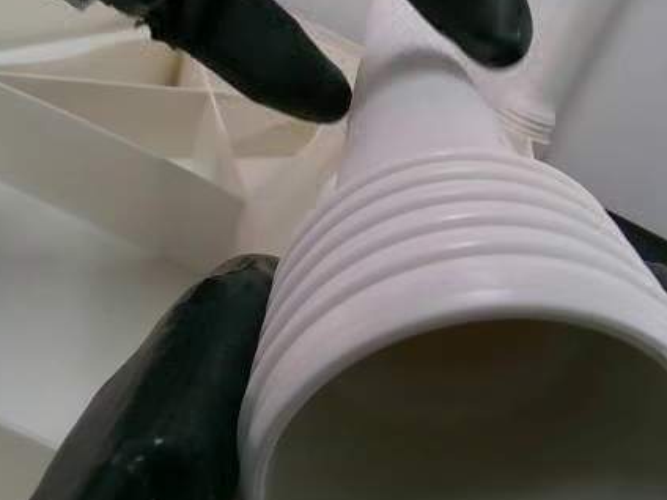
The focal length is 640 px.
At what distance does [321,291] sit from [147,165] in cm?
19.4

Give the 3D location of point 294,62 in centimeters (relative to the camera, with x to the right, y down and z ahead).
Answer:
(-1.2, -5.7, 18.9)

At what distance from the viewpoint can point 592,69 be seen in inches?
19.25

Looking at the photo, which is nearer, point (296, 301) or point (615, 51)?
point (296, 301)

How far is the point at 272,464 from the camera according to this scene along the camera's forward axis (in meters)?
0.070

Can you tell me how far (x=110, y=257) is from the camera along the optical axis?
24.4cm

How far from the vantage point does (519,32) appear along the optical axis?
14.6cm

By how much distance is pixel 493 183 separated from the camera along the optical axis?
0.066m

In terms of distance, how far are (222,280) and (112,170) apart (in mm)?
185

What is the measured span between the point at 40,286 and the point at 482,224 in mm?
193

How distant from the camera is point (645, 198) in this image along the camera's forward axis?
1.664 feet

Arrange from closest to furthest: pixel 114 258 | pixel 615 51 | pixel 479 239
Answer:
pixel 479 239 → pixel 114 258 → pixel 615 51

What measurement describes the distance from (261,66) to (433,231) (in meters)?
0.140

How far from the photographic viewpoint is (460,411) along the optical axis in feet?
0.291

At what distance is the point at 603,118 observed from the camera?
498 mm

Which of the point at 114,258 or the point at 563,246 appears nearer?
the point at 563,246

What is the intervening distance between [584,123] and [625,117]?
3.3cm

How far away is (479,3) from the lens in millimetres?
136

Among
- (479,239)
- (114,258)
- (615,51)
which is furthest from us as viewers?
(615,51)

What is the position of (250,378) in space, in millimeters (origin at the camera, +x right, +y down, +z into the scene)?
(-8, 13, 64)

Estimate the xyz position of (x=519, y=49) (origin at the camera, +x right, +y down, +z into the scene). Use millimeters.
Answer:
(45, -49, 148)
